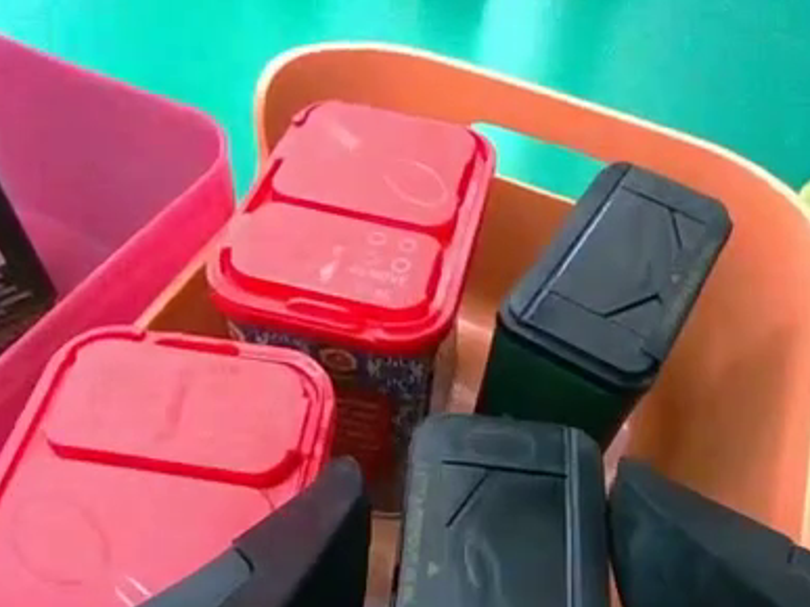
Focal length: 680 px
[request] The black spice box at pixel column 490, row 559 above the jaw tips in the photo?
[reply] No
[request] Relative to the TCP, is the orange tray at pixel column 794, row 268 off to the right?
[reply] Yes
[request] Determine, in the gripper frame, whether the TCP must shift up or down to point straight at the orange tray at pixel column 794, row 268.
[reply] up
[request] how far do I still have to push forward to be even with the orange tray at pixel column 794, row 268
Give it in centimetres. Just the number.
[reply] 4.9
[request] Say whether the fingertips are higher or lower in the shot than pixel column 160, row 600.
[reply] Higher
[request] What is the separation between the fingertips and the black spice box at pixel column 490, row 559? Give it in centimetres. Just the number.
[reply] 1.6
